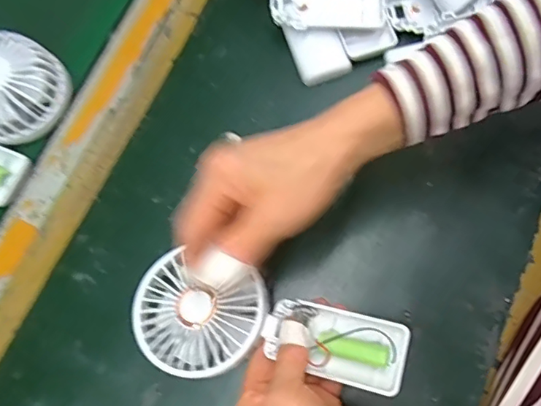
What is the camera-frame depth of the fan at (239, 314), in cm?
34.3
